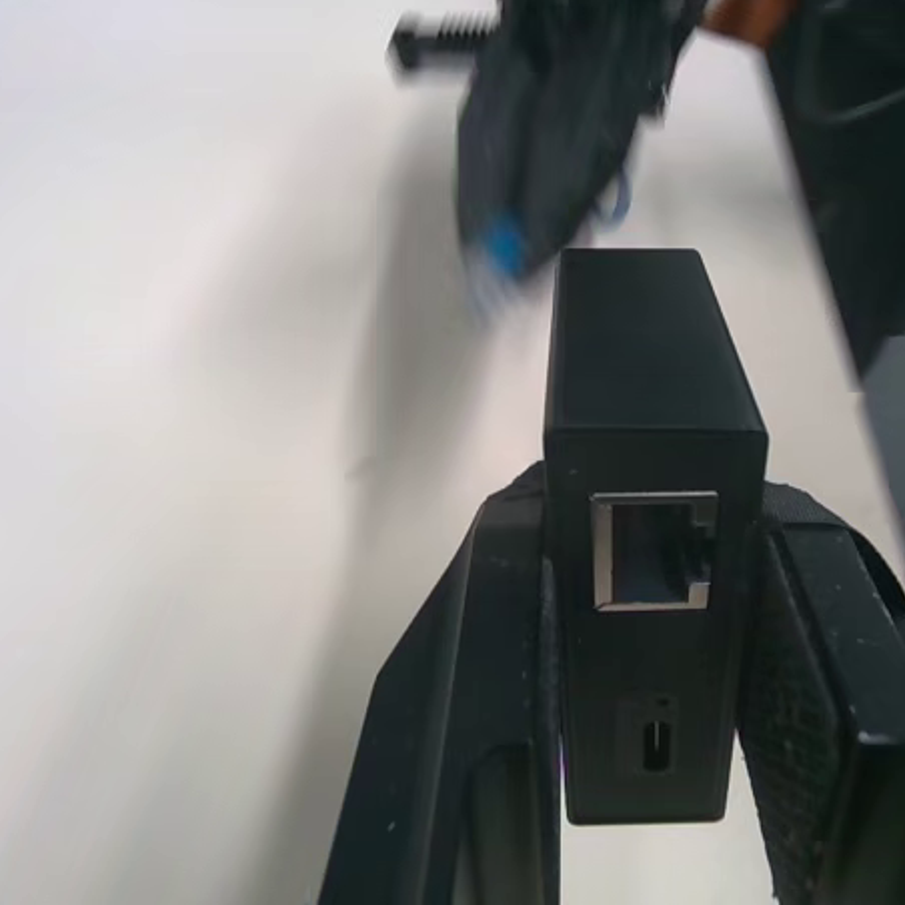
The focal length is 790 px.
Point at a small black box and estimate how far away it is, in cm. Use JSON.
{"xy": [655, 429], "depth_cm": 7.2}
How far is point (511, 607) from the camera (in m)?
0.066
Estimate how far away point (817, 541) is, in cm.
7.4
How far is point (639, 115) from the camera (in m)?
0.176
